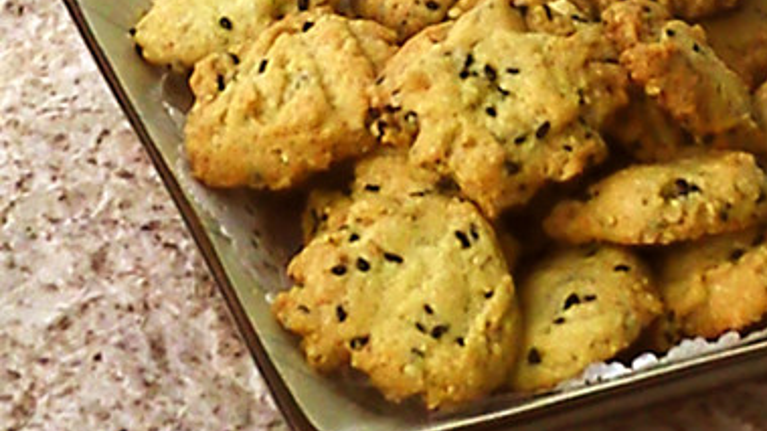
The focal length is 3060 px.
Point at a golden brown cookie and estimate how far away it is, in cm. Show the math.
Position in the image: (502, 98)
Opposite edges: (379, 118), (626, 77)
Apparent span = √((626 - 379)² + (118 - 77)²) = 250 px
True span ≈ 4.3 cm
Distance = focal length · true span / apparent span = 3060 · 4.3 / 250 = 52.6 cm
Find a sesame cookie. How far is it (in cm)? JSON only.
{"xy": [670, 201], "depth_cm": 51.2}
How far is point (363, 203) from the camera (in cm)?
52.0
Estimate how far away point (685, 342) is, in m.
0.509
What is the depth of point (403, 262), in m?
0.510
